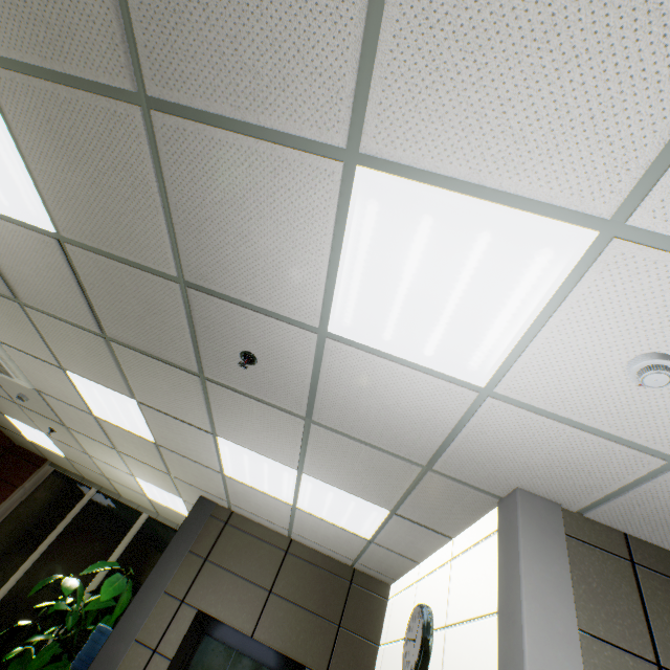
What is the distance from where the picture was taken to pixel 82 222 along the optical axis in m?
2.17

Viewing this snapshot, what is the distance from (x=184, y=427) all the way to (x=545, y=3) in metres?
4.11

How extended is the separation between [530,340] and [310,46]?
5.01 ft

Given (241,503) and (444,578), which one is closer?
(444,578)

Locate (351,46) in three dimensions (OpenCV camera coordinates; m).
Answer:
(0.06, -0.98, 1.14)

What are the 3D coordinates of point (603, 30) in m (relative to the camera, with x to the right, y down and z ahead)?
(0.74, -0.84, 0.93)

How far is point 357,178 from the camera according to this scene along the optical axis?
140 centimetres

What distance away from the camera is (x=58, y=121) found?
1.74 metres

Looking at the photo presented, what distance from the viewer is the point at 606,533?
2.23 metres

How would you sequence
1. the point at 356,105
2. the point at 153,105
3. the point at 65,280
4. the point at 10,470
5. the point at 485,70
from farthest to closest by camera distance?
1. the point at 10,470
2. the point at 65,280
3. the point at 153,105
4. the point at 356,105
5. the point at 485,70

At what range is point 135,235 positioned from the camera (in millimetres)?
2074

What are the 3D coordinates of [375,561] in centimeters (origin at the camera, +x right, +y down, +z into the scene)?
(53, 297, 439)

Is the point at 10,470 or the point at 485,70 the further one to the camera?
the point at 10,470

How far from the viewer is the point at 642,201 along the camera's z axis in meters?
1.13

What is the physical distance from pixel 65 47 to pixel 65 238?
1.27 meters

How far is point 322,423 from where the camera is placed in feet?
8.86

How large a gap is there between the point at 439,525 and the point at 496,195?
9.73ft

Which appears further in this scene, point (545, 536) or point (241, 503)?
point (241, 503)

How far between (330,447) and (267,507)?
226 centimetres

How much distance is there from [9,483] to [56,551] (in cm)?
196

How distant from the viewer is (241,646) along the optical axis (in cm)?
410

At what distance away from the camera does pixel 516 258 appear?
54.4 inches

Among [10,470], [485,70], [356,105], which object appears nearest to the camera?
[485,70]
